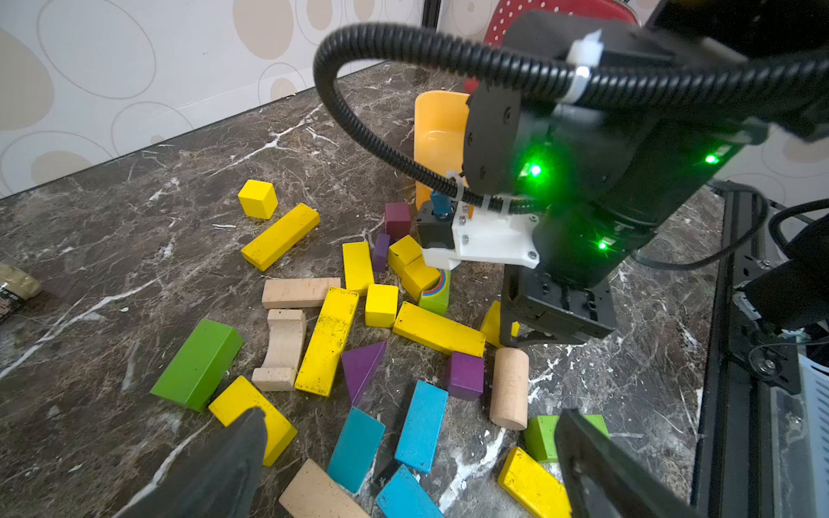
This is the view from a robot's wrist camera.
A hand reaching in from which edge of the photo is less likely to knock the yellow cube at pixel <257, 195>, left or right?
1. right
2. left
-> 1. right
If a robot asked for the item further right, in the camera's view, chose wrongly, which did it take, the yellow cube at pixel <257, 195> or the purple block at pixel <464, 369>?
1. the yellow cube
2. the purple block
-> 1. the yellow cube
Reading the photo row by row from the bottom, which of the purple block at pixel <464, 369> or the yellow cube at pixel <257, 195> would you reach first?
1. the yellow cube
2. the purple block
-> 2. the purple block
